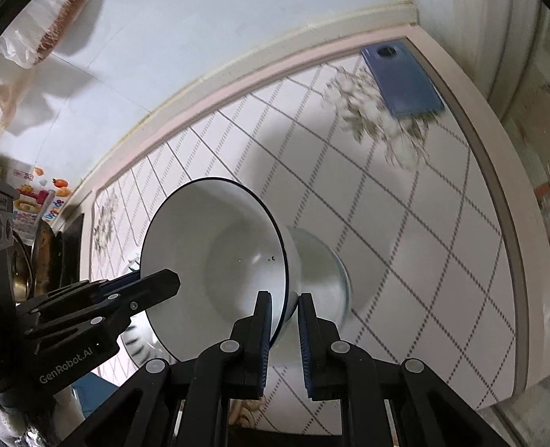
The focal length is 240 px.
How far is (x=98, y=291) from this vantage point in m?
0.139

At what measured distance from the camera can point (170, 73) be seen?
13.97 inches

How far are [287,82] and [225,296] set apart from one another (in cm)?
33.0

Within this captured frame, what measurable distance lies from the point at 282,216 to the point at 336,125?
0.133m

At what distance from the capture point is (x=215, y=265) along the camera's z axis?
177 millimetres

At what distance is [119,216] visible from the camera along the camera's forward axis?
1.565ft

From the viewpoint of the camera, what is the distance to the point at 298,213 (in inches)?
11.03

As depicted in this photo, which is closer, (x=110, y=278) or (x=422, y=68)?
(x=422, y=68)

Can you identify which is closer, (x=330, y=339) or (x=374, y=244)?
(x=330, y=339)

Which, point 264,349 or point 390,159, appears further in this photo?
point 390,159

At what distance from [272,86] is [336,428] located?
0.484 m

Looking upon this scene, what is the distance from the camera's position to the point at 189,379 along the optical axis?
62 millimetres

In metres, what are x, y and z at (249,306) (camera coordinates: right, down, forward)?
(-0.019, 0.061, 0.170)

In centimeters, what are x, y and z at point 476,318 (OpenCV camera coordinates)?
(19.9, 9.1, 16.6)

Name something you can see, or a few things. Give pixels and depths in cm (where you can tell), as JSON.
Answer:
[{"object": "clear glass bowl", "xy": [324, 281]}, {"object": "clear plastic bag", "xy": [21, 47]}, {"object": "blue phone", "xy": [403, 83], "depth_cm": 25.1}]

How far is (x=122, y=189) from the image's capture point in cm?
49.8

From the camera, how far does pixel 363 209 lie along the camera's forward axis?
0.247 metres

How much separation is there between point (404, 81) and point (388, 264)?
0.241m
